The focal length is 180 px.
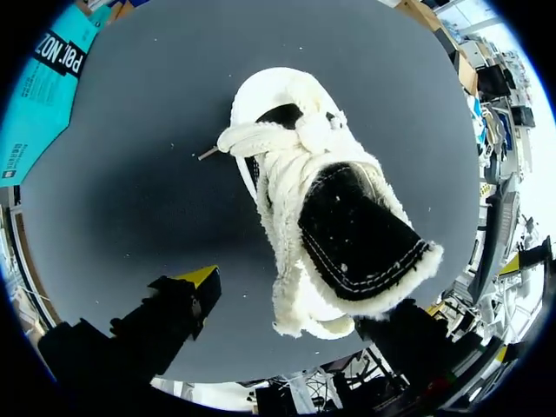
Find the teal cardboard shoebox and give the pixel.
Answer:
(39, 99)

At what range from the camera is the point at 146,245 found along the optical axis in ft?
0.497

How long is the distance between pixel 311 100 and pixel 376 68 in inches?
7.42

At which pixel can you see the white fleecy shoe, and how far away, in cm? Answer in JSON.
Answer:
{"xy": [321, 174], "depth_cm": 8.5}

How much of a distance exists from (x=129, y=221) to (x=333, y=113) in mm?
213

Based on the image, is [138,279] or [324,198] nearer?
[324,198]

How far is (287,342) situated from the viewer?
0.196 metres

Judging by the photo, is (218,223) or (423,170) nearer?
(218,223)

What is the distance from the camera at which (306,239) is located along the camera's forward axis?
0.081 m

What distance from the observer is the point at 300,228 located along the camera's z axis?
8.4cm

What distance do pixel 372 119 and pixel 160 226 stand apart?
255 mm

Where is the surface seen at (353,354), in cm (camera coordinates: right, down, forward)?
(13.4, 27.5, 23.1)

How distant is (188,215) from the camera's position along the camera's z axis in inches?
6.16

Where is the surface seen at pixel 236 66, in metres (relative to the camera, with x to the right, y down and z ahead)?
(-0.044, -0.140, 0.145)

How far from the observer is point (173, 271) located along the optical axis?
16.0 cm

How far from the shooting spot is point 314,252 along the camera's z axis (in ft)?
0.246

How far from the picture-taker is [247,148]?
3.94 inches

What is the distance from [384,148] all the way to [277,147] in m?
0.157

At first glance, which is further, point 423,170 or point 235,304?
point 423,170
